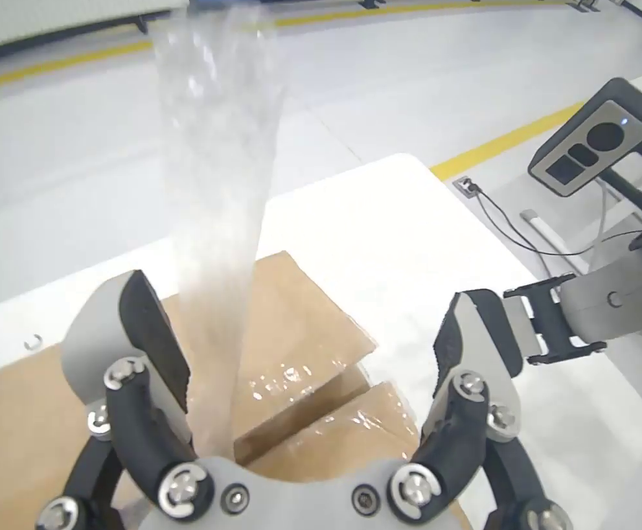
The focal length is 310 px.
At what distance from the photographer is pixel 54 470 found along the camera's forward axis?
145mm

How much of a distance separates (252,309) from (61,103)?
1926 mm

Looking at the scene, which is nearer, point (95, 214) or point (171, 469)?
point (171, 469)

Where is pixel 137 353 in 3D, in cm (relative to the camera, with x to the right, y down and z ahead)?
(-5.1, 2.5, 8.1)

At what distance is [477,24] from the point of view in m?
2.837

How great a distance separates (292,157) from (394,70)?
1160 mm

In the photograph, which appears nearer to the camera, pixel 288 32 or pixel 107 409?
pixel 107 409

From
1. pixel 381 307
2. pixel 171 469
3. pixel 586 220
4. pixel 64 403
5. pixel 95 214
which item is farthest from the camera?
pixel 586 220

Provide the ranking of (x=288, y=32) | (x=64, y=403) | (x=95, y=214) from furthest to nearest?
(x=288, y=32) > (x=95, y=214) > (x=64, y=403)

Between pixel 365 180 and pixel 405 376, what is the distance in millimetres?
334

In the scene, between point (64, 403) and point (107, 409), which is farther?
point (64, 403)

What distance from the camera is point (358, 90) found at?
1920mm

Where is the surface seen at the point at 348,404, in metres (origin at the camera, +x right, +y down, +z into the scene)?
(0.018, 0.088, 0.192)

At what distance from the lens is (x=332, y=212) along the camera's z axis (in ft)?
1.641

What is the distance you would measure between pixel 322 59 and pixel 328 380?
91.55 inches

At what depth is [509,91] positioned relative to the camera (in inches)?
88.53

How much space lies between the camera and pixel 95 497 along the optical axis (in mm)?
64

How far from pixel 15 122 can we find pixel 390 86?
204.3 cm

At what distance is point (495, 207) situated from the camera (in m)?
1.549

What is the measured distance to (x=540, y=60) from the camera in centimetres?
269.2

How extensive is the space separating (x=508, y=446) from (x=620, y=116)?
0.646 ft

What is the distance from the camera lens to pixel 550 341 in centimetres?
18.7

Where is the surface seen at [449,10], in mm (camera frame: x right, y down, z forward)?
(1183, -2349, 2896)
